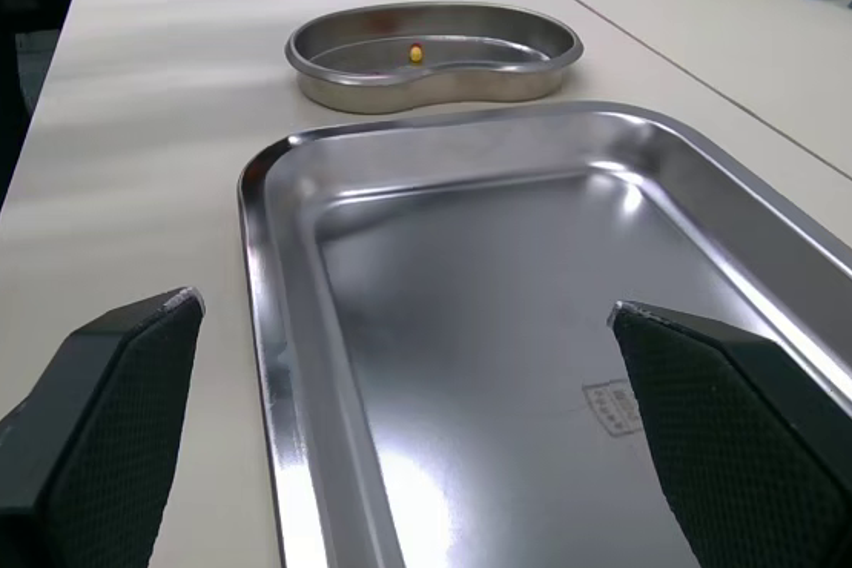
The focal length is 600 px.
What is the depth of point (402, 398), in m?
0.19
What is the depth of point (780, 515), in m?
0.06
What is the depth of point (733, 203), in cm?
24.9
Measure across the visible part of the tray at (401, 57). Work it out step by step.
True span ≈ 17.0 cm
Edge pixels: (293, 67), (579, 41)
Apparent span = √((579 - 293)² + (67 - 41)²) = 287 px
